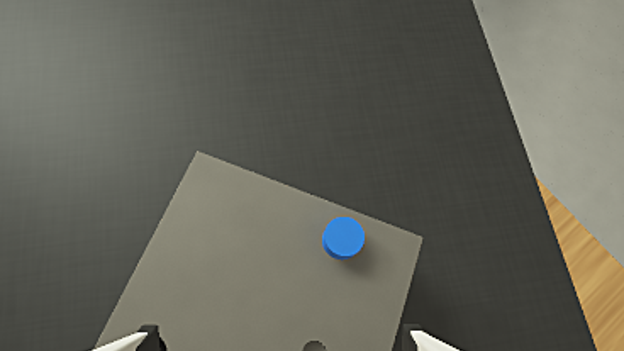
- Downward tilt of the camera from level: 67°
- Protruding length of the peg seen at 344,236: 0.4 inches
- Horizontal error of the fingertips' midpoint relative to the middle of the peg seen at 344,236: 2.4 inches
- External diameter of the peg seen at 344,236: 0.8 inches
